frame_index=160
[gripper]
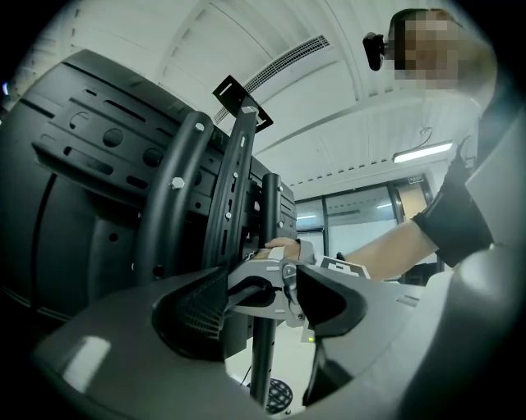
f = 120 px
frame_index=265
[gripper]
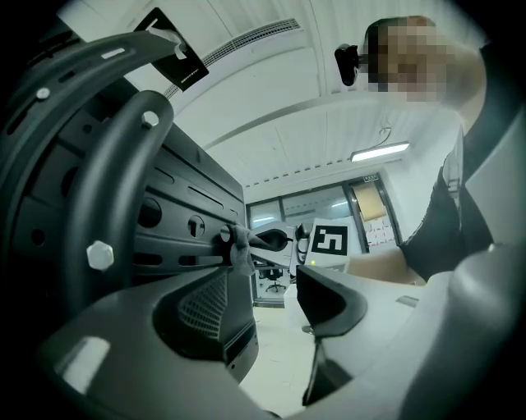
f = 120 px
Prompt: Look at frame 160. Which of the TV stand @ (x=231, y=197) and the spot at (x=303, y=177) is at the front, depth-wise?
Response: It looks like the TV stand @ (x=231, y=197) is nearer.

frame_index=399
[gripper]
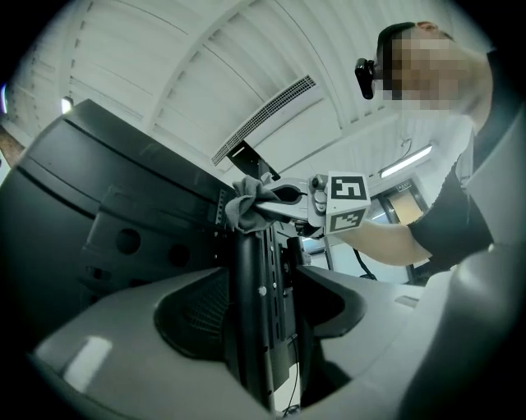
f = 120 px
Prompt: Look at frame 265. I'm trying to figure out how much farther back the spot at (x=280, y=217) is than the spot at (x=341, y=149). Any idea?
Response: 1106 millimeters, approximately.

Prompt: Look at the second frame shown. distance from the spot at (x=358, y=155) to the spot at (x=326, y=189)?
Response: ~1496 millimeters

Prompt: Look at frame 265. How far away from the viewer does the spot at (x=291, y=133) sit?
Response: About 1719 millimeters from the camera.

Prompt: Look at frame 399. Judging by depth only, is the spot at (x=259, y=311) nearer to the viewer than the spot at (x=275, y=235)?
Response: yes

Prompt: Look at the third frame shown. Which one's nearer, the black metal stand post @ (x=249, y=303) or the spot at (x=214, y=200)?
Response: The black metal stand post @ (x=249, y=303) is closer.

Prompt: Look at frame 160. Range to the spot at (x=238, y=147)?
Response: 278 millimeters, roughly.

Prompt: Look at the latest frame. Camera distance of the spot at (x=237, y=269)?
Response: Close to 180 millimeters.

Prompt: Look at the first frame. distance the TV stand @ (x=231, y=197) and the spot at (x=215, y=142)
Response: Just about 221 millimeters.

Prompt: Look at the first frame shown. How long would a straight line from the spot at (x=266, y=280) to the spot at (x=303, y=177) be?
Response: approx 3076 millimeters

